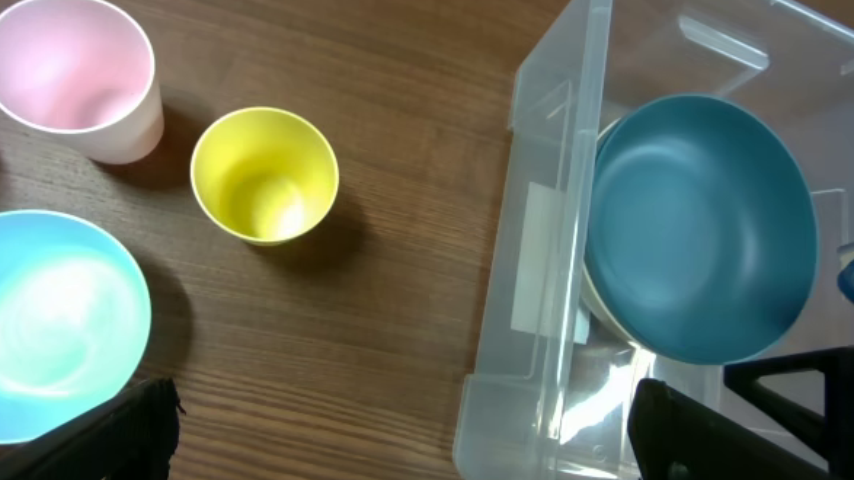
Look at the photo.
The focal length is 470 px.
> Would turning the camera left reduce the error in centring the pink cup at pixel column 67, row 76?
Yes.
> Gust hitting the yellow cup at pixel column 265, row 163 on its centre-facing side: would it move left or right in the photo?
Left.
> If you counted objects on each side of the photo's vertical midline, which side's count, left or right, would include the container at pixel column 656, row 35?
Right.
> If a grasp were aimed at the exact centre of this view, on which side of the light blue bowl at pixel column 45, row 301 would the gripper close, left or right?
Right.
> The pink cup at pixel column 67, row 76 gets reached by a sideways scan starting at the image centre if the scan goes which way, right or left?
Left.
> Moving the yellow cup at pixel column 265, row 163 away from the photo's centre by pulling: which side is the puller on, right or left?
Left.
